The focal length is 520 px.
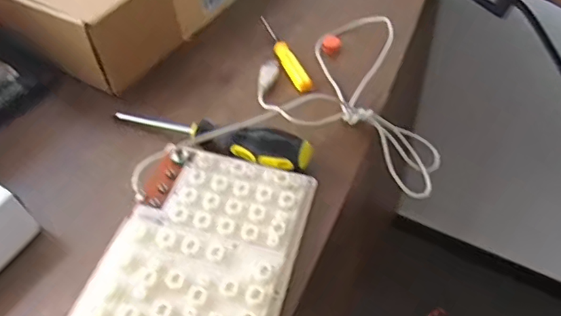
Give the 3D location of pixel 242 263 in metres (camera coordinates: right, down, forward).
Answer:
(-0.027, 0.076, 0.374)

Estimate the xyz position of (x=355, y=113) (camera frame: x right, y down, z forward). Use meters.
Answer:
(0.070, -0.041, 0.476)

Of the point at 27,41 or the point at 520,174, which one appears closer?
the point at 27,41

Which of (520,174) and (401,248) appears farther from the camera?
(401,248)

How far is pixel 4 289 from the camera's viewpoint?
1.353 feet

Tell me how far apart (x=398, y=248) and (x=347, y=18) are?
2.517ft

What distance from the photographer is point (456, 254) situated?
1.244 meters

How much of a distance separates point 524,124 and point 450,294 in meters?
0.739

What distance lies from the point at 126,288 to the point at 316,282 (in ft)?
2.832

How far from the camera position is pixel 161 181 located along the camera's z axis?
0.429 m

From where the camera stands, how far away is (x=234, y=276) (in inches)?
14.47

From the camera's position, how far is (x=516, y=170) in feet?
2.126

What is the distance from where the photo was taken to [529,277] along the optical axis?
118.7 centimetres

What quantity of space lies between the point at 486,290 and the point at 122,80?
3.347 ft

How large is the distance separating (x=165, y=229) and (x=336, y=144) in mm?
176

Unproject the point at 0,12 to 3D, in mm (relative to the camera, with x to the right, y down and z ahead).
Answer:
(-291, -151, 544)

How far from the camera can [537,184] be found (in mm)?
643

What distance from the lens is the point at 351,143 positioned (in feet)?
1.580

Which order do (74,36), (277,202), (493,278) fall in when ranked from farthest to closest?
(493,278) > (74,36) > (277,202)

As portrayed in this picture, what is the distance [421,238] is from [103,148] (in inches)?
36.82

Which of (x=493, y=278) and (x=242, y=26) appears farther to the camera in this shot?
(x=493, y=278)

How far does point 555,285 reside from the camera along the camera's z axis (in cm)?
117.0

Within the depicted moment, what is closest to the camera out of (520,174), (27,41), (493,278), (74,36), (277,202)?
(277,202)
